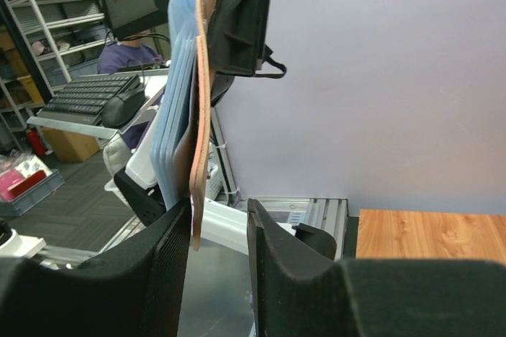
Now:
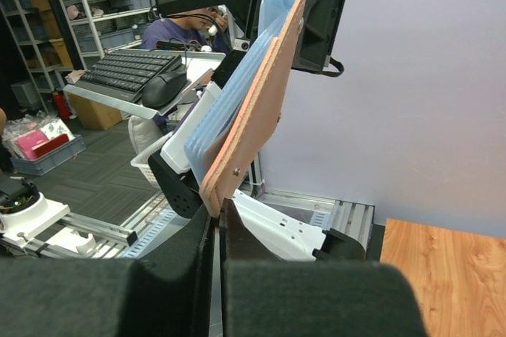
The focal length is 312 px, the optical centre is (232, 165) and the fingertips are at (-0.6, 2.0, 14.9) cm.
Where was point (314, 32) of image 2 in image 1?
[237, 39]
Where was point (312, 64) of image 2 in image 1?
[240, 69]
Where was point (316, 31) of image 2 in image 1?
[240, 38]
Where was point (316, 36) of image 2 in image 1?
[242, 42]
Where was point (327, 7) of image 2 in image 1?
[251, 15]
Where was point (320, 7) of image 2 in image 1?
[244, 15]
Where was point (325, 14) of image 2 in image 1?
[250, 21]
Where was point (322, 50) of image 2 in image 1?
[251, 55]
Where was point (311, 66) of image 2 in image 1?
[241, 71]
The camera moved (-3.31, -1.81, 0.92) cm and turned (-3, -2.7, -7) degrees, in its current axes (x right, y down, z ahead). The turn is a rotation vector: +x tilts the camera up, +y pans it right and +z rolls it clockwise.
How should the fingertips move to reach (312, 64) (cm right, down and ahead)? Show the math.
Match in image 1: (240, 69)
Lens distortion: small
Corrected for the turn = (240, 69) rotated by (3, 2.7, 7) degrees = (268, 53)
Disparity in x = 268 - 312 = -44 px
Pixels from centre = 268 - 232 = 36 px
Depth = (focal length * move right - pixels from centre * move ahead) / disparity = (312 * (-3.31) - 36 * 0.92) / (-44) = (-1032.72 - 33.12) / (-44) = -1065.84 / (-44) = 24.2 cm
Right of the camera = (x - centre x) * depth / focal length = (312 - 232) * 24.2 / 312 = 6.2 cm
Down from the camera = (y - centre y) * depth / focal length = (64 - 165) * 24.2 / 312 = -7.8 cm
From the fingertips = (right, down, depth) - fingertips = (6.2, -7.8, 24.2) - (-0.6, 2.0, 14.9) = (6.8, -9.8, 9.3) cm
Would the fingertips close on that exact spot? no
